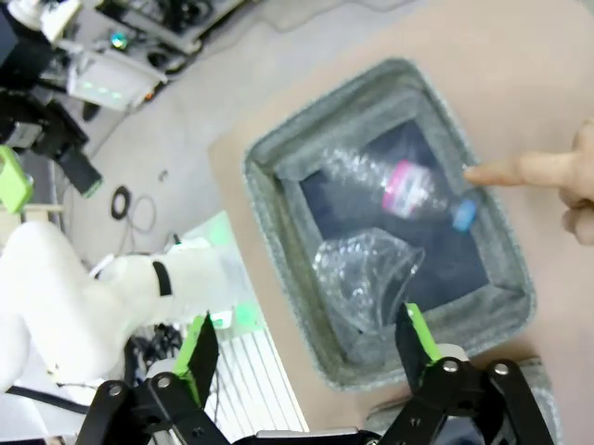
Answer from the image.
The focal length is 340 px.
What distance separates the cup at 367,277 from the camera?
About 38.3 centimetres
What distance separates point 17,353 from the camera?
About 30.7 centimetres
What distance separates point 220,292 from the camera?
About 59.9 centimetres
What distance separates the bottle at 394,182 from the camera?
About 36.3 centimetres
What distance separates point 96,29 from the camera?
About 146.6 centimetres
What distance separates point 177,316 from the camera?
About 52.5 centimetres
